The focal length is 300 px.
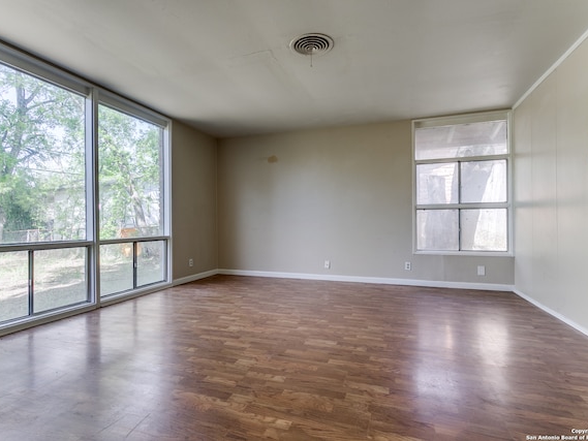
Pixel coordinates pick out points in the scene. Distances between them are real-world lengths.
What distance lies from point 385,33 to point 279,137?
321cm

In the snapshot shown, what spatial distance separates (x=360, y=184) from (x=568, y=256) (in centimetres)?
284

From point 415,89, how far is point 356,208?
6.79 ft

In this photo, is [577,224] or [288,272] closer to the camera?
[577,224]

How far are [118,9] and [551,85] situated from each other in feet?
14.2

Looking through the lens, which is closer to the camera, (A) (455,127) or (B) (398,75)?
(B) (398,75)

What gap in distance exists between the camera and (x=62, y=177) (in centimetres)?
324

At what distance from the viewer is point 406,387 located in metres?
1.89

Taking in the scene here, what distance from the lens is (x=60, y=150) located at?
321 cm

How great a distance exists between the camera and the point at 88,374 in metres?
2.02

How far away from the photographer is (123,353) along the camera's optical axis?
2.35 metres

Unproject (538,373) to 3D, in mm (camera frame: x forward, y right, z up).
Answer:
(2103, 1671, -1045)

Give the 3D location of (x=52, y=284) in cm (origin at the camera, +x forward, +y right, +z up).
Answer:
(316, -262, -69)

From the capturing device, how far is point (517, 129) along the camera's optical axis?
14.3 ft

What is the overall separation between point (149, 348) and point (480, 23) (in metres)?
3.81

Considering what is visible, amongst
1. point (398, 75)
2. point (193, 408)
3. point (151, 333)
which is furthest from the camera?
point (398, 75)

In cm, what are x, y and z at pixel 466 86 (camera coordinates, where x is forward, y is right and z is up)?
(370, 209, 163)

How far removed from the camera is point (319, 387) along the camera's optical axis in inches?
74.2

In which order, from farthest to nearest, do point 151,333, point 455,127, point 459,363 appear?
point 455,127 > point 151,333 > point 459,363

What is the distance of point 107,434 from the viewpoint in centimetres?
145

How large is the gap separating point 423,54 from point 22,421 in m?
4.06

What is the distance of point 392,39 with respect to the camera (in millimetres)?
2713

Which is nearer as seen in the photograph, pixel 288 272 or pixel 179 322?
pixel 179 322
